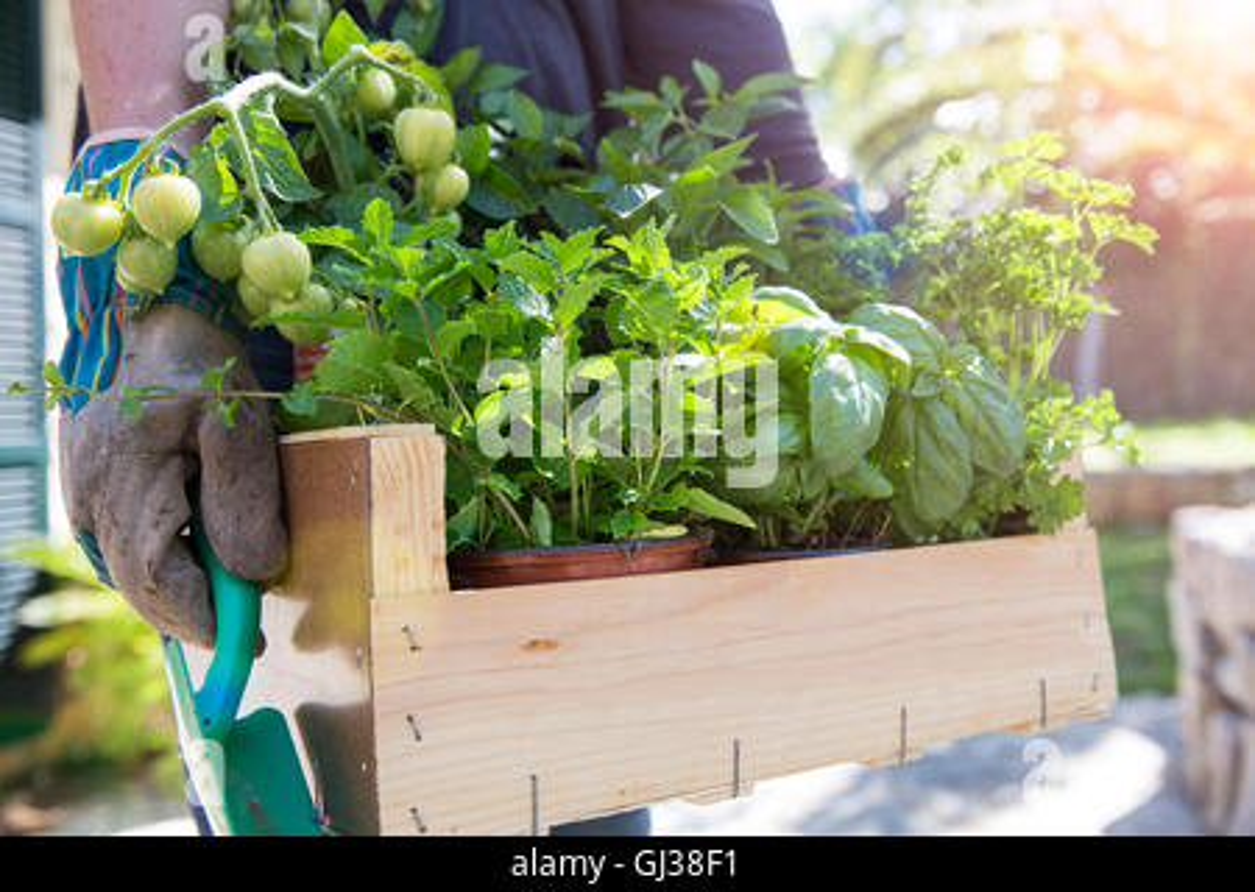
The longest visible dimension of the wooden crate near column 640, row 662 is 46.0 cm.
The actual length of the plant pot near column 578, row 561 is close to 14.1 cm.
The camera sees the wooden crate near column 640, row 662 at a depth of 95.0 cm.
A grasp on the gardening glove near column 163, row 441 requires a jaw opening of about 11.6 cm.
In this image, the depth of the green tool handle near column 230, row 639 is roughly 97.5 cm.
